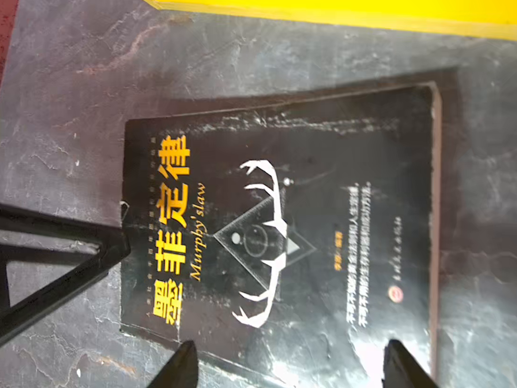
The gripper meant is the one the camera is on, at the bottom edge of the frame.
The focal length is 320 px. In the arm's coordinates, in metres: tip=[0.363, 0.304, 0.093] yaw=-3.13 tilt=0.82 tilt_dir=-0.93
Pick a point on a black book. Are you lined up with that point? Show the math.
Black book: pixel (279, 222)
Going straight down, the gripper lands at: (358, 320)
Offset right in the picture ≈ -0.041 m
Offset up in the picture ≈ 0.043 m
Picture right, in the arm's axes = (cos(yaw), sin(yaw)) = (cos(-3.13), sin(-3.13)) = (-1.000, -0.012)
Picture up, in the arm's axes = (-sin(yaw), cos(yaw)) = (0.012, -1.000)
Move = offset right × picture right + offset up × picture up = -0.041 × (-1.000, -0.012) + 0.043 × (0.012, -1.000) = (0.042, -0.043) m
New position = tip + move = (0.363, 0.304) + (0.042, -0.043) = (0.405, 0.261) m
Distance to move = √(0.042² + (-0.043)²) = 0.060 m
Lined up (within 0.02 m)? 0.060 ≥ 0.02, so no
